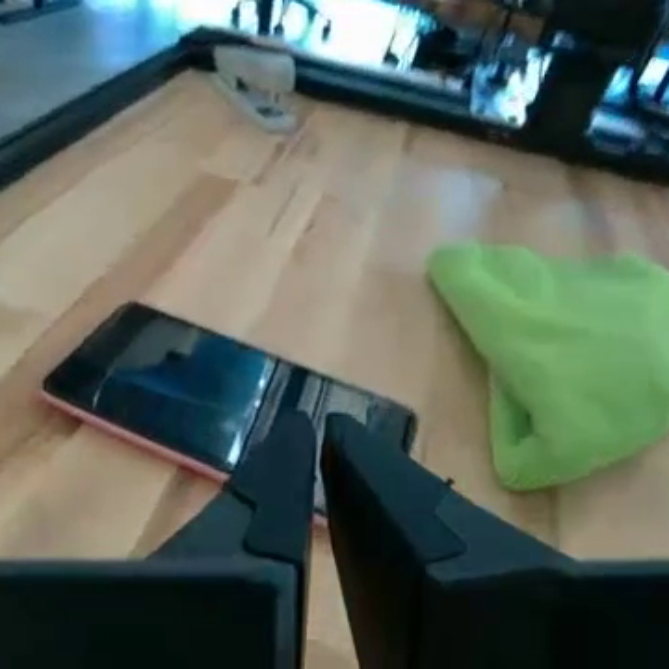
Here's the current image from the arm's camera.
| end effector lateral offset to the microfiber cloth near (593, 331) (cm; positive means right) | +14.2 |
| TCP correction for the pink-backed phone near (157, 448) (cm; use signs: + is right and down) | (-5.4, +6.6) |
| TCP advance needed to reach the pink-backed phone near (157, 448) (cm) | 11.2 |
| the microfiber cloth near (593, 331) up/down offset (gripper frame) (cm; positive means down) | +3.6 |
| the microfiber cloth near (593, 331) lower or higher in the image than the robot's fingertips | higher |
